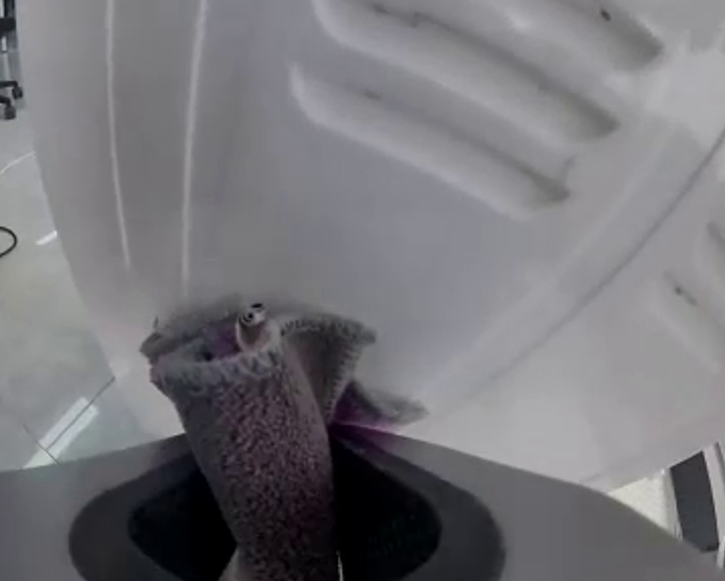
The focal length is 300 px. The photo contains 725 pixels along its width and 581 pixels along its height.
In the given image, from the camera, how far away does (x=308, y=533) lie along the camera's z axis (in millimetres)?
74

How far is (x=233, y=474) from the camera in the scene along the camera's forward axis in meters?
0.067

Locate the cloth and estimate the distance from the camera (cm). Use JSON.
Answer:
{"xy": [258, 458], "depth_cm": 6.7}

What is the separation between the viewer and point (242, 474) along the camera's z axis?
67 mm

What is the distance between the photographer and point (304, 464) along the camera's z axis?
0.237 ft

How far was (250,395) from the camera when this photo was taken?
6.7 centimetres

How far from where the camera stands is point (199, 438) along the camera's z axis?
6.6 centimetres

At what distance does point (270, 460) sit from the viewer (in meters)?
0.068
